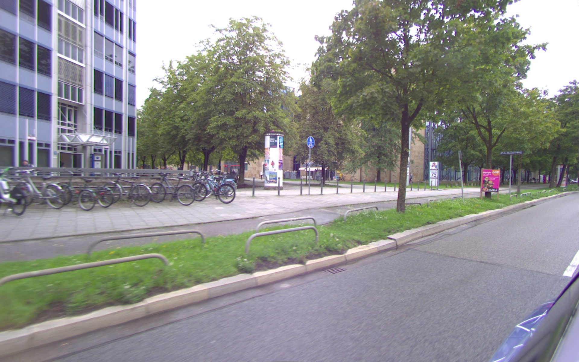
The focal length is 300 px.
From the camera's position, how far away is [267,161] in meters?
21.8

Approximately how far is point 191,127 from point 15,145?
39.7ft

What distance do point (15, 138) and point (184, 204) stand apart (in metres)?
16.8

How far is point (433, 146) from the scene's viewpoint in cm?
5384

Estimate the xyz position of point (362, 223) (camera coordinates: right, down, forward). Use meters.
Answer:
(2.12, 1.22, 8.29)

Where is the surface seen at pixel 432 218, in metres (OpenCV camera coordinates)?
(4.49, 1.19, 9.14)

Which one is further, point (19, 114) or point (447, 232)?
point (19, 114)

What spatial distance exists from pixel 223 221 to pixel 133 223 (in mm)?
2200

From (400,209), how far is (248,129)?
14.9 m

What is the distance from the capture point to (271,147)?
71.1 ft

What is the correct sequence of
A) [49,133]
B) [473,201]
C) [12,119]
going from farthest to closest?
[49,133], [12,119], [473,201]

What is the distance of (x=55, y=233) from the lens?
19.7ft

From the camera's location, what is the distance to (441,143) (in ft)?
135

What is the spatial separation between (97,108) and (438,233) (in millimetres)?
27789

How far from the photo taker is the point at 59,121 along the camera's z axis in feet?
77.9

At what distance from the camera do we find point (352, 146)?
29.8 metres

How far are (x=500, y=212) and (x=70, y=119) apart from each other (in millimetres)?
31174

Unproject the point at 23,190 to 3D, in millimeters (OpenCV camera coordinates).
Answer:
(-6453, 306, 7363)

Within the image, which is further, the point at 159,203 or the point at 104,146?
the point at 104,146

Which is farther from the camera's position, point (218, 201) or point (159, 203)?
point (218, 201)

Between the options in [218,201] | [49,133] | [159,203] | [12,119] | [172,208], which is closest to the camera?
[172,208]

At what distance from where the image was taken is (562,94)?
38.5 metres

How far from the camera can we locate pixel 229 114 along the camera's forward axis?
23116 millimetres
